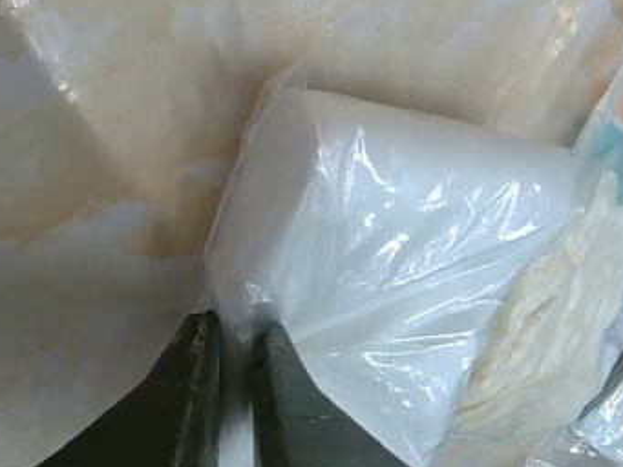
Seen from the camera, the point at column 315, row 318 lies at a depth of 0.15 meters.
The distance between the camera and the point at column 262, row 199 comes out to 0.14 meters.
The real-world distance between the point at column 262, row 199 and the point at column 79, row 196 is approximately 0.03 meters.
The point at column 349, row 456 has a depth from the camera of 0.08 meters.
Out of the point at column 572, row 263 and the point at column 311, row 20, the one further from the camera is the point at column 572, row 263.
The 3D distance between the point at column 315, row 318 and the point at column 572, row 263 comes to 0.09 meters.
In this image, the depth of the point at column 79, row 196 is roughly 0.13 meters.
